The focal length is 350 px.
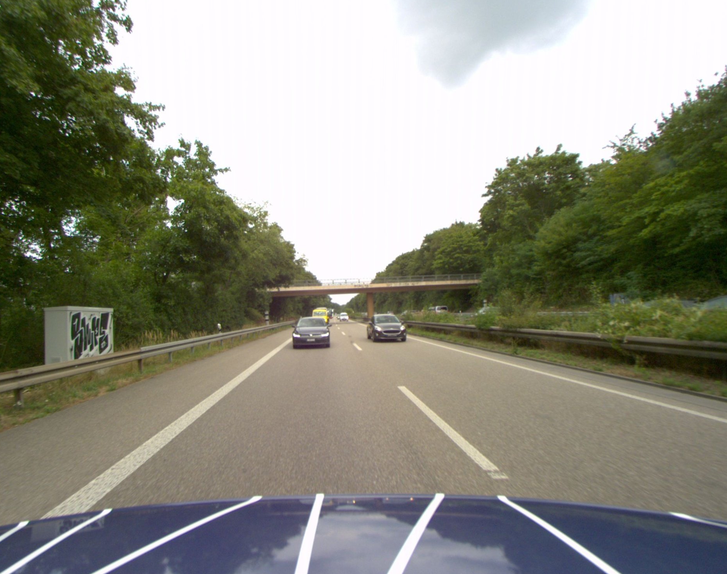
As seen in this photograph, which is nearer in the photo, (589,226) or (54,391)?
(54,391)

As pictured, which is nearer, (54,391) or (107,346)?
(54,391)

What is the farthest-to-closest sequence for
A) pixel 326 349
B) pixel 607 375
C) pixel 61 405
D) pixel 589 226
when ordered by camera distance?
1. pixel 589 226
2. pixel 326 349
3. pixel 607 375
4. pixel 61 405

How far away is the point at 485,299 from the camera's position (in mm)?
51544

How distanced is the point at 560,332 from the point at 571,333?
123cm

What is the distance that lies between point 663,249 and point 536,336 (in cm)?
2521

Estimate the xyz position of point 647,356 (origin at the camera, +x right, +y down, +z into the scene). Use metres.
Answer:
(5.79, 1.49, 8.05)

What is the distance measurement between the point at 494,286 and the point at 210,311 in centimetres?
4149

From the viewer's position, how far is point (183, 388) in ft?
25.8

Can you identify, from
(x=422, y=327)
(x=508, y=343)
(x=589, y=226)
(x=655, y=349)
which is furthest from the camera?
(x=589, y=226)

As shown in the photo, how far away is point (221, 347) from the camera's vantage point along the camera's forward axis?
666 inches

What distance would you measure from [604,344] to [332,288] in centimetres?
4938

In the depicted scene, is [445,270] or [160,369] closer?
[160,369]

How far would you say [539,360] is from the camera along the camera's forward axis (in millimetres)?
10843

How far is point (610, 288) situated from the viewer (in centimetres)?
3293

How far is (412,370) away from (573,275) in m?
33.6

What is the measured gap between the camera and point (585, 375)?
8825mm

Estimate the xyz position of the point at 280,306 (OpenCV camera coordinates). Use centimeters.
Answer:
(-1545, 365, 6279)

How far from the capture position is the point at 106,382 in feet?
26.9

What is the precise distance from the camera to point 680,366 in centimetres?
839

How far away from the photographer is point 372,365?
10.8 m

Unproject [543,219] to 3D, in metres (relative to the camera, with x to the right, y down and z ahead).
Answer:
(23.24, -8.70, 51.29)

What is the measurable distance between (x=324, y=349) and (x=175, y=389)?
8.57 m
